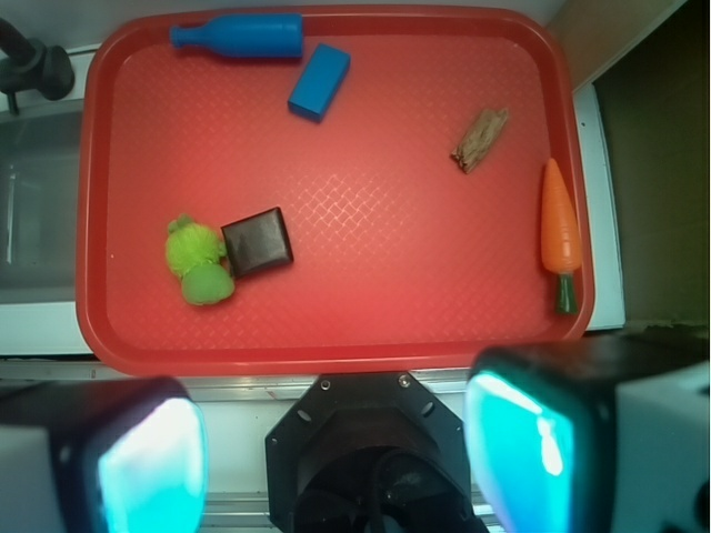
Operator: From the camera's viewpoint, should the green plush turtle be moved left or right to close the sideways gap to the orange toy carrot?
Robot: right
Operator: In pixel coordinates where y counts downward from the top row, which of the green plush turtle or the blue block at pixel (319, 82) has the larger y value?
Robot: the green plush turtle
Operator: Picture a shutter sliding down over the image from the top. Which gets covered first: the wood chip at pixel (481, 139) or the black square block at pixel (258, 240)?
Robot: the wood chip
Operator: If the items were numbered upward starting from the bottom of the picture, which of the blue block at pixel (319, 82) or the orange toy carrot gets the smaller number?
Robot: the orange toy carrot
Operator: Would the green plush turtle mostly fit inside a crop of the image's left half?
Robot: yes
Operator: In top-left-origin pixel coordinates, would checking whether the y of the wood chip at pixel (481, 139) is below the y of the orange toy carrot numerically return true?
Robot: yes
